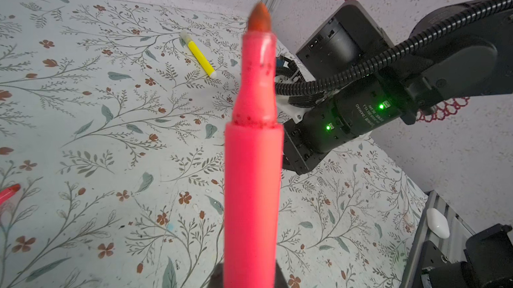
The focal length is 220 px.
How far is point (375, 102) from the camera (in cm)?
22.1
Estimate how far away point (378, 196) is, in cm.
47.2
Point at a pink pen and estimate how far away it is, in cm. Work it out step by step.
Location: (253, 191)
Edge pixels: (224, 175), (281, 177)
Size in the image = sqrt((281 - 224)^2 + (177 - 175)^2) = 57 px
Real size ≈ 1.5 cm
Distance from the camera = focal length * real size / size in the image = 220 * 1.5 / 57 = 5.8 cm
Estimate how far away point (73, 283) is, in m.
0.193
